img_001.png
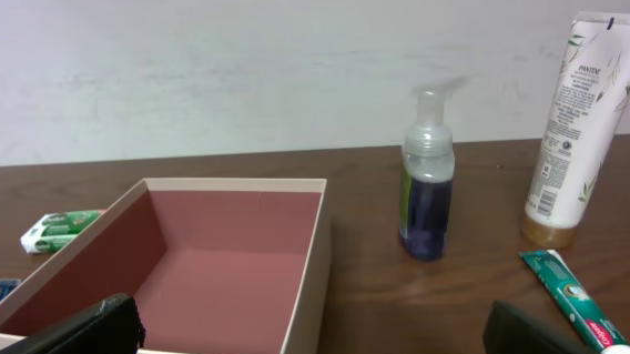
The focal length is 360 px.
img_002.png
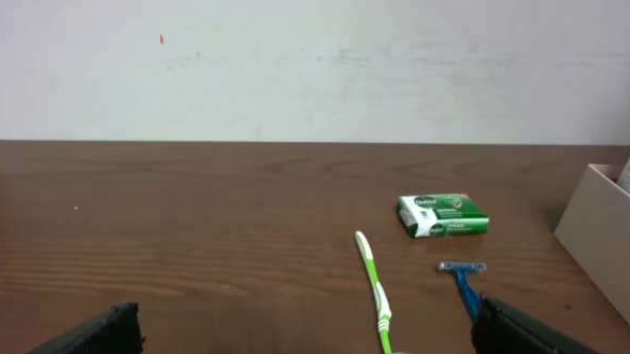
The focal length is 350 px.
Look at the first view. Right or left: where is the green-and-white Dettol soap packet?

left

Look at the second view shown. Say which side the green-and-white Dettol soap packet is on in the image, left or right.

right

